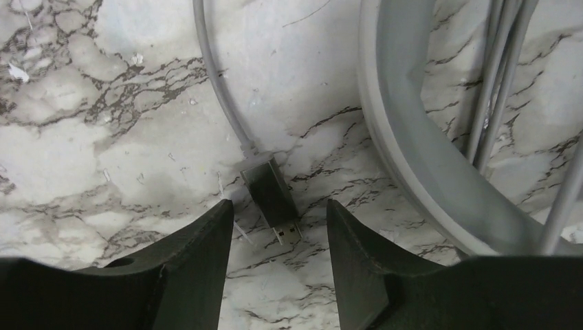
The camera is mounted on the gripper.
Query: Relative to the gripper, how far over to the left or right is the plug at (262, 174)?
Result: Left 0.8 cm.
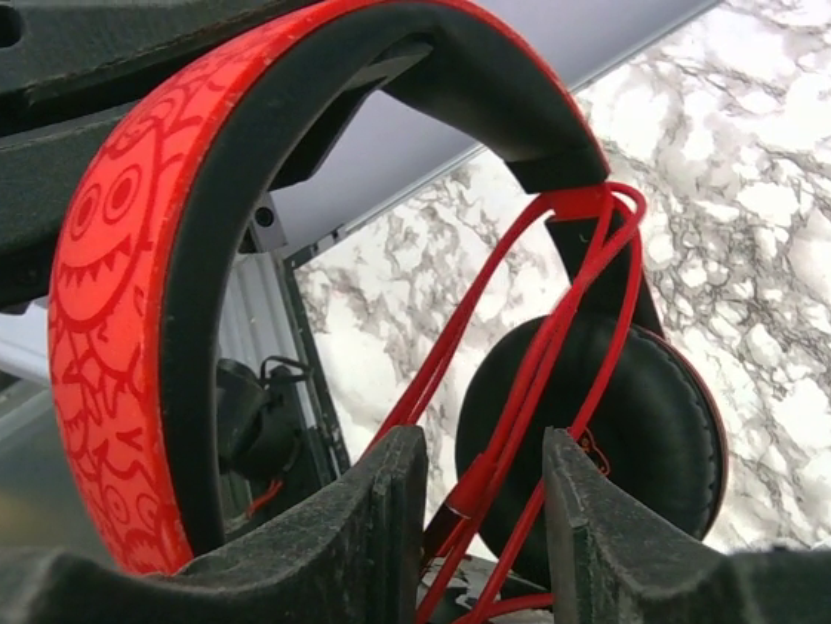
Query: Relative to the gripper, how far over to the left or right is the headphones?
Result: Left 3.7 cm.
